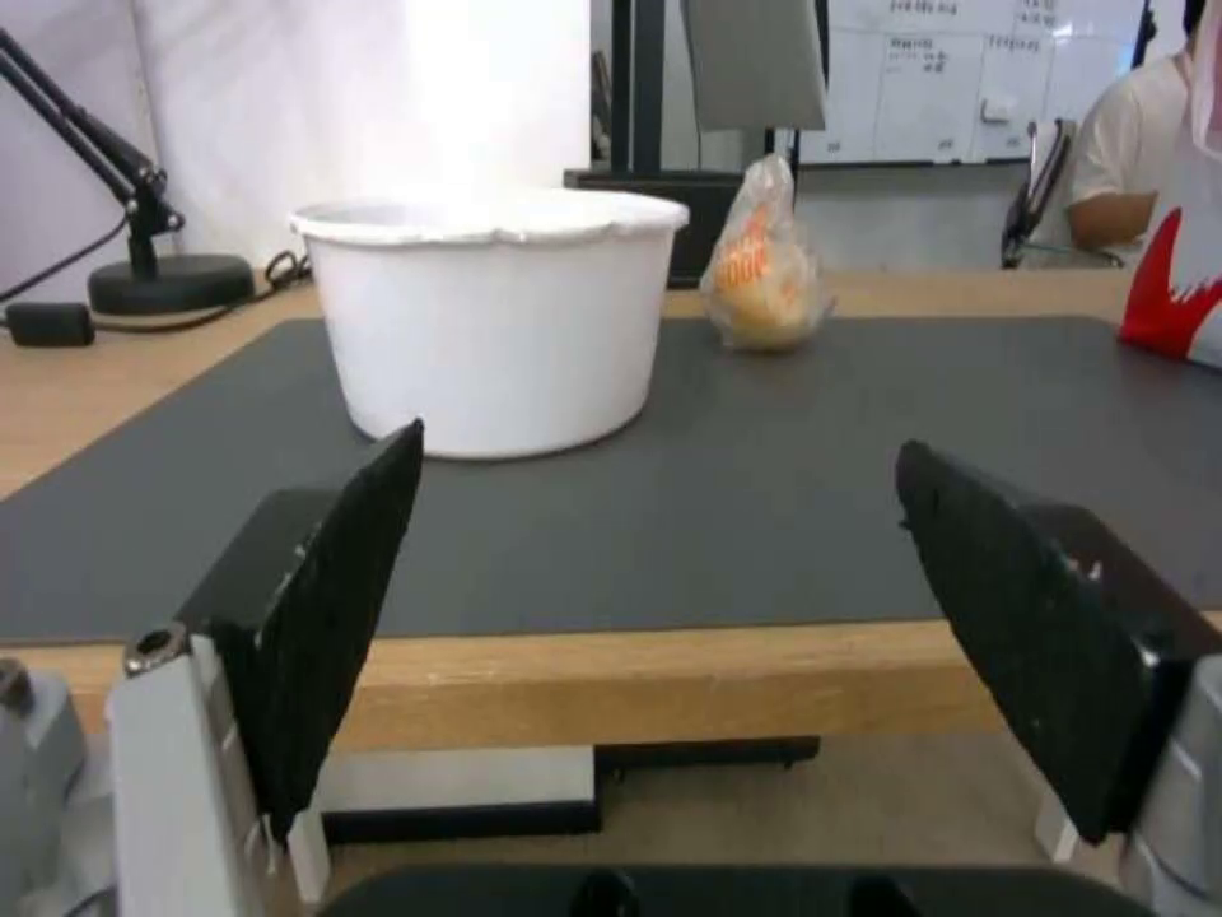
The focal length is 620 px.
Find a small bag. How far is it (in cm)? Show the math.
Location: (764, 263)
Opposite edges: (704, 275), (807, 243)
Size in the image = sqrt((807 - 704)**2 + (275 - 243)**2) = 108 px
Physical size ~ 8.1 cm
Distance from the camera = focal length * physical size / size in the image = 620 * 8.1 / 108 = 46.5 cm
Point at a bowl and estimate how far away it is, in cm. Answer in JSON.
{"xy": [490, 320], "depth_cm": 29.9}
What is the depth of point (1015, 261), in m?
2.07
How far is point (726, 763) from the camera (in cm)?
127.8
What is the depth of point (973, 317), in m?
0.61
